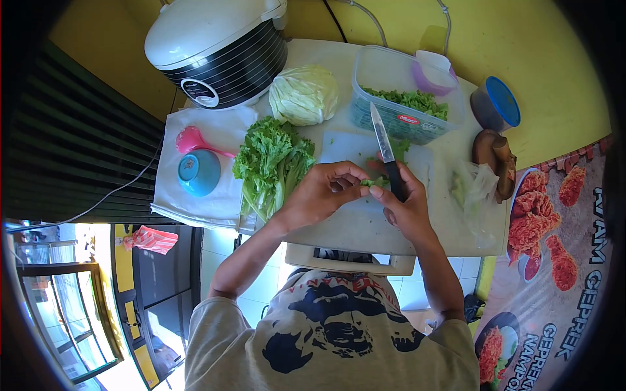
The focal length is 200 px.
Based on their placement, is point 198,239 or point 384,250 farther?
point 198,239

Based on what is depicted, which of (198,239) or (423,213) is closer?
(423,213)

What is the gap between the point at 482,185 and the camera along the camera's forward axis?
0.29m

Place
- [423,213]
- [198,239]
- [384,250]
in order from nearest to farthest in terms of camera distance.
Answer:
[423,213] → [384,250] → [198,239]

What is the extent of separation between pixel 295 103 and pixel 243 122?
127 mm

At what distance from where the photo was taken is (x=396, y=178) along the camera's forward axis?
0.29m

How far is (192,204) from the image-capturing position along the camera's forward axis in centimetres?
37.9

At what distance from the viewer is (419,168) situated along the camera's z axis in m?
0.37

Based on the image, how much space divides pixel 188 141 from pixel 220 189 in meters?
0.14

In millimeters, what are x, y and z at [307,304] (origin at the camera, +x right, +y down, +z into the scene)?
(-7, 167, 264)

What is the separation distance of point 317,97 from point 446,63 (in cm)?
38.0

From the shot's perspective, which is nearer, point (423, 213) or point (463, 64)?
point (423, 213)

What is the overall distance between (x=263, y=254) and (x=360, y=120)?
30.2 centimetres

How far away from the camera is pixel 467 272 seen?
4.423ft

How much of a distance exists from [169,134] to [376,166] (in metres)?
0.47

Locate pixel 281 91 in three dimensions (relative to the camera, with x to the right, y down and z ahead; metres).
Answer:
(-0.055, -0.181, 0.325)

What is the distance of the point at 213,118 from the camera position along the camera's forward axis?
1.285 ft

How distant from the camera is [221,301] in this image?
27.3 centimetres

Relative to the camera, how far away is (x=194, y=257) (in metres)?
1.25

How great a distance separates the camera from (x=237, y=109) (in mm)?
389

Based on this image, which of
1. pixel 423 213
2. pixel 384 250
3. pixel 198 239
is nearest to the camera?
pixel 423 213

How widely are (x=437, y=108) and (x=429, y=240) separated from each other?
0.854 ft

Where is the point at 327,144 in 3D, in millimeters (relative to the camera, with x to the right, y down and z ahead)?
(30, -92, 377)
